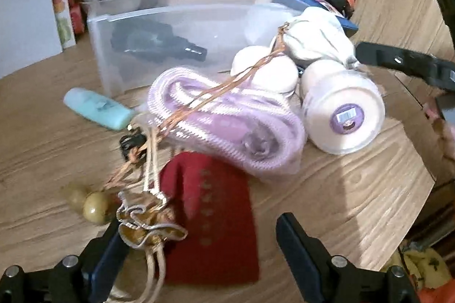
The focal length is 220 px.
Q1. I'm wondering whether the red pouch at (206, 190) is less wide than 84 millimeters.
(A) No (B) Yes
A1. (B)

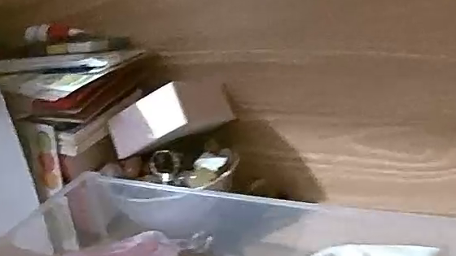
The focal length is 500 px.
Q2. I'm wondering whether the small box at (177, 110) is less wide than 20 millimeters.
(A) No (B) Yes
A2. (A)

